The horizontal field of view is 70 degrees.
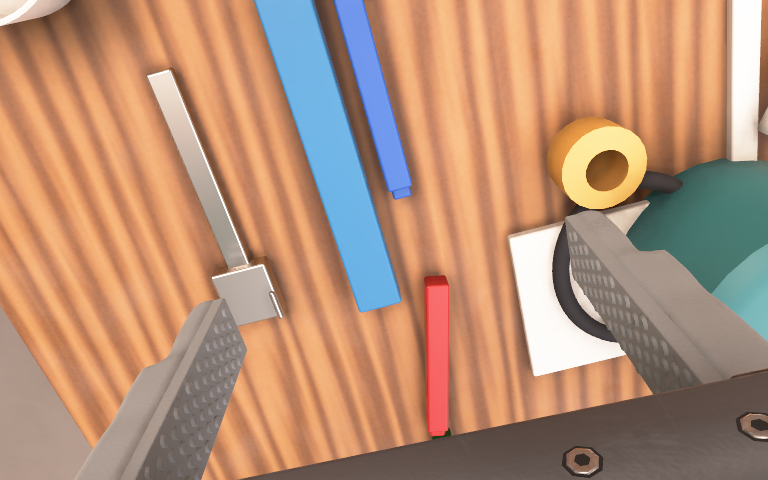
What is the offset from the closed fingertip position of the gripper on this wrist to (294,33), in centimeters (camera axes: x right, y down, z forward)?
(-5.3, -12.6, 13.6)

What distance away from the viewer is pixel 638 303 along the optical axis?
0.368ft

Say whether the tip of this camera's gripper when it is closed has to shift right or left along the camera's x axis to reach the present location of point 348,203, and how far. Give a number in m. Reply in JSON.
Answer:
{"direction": "left", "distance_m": 0.026}

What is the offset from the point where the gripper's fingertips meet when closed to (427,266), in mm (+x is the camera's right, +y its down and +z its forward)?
(26, 5, 222)

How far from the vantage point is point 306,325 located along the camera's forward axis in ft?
1.313

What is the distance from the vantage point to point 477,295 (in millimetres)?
398

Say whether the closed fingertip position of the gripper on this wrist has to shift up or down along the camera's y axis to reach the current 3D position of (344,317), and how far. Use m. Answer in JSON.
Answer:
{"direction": "down", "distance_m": 0.042}

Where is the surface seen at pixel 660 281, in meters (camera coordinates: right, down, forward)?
(0.058, 0.009, 0.115)

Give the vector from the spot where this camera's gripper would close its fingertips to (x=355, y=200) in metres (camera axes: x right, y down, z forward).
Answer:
(-0.022, -0.038, 0.178)

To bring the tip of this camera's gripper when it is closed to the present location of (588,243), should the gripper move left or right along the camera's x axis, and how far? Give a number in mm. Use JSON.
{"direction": "right", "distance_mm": 47}

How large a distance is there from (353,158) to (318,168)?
22 mm

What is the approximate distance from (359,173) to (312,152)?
0.031 m

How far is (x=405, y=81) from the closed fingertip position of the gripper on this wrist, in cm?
20.2

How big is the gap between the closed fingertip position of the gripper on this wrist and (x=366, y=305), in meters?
0.212

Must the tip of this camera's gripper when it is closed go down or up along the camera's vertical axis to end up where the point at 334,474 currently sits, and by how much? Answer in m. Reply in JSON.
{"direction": "down", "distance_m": 0.018}

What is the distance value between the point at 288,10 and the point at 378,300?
0.187m

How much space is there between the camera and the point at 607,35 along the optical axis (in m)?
0.329

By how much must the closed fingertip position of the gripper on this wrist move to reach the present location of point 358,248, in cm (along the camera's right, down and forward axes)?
(-2.0, -0.8, 19.1)

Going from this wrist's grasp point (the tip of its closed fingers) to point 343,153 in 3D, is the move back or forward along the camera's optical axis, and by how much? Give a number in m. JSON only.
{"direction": "forward", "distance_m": 0.165}

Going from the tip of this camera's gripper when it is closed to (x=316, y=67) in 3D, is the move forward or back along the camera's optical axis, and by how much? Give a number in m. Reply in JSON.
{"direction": "forward", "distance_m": 0.144}
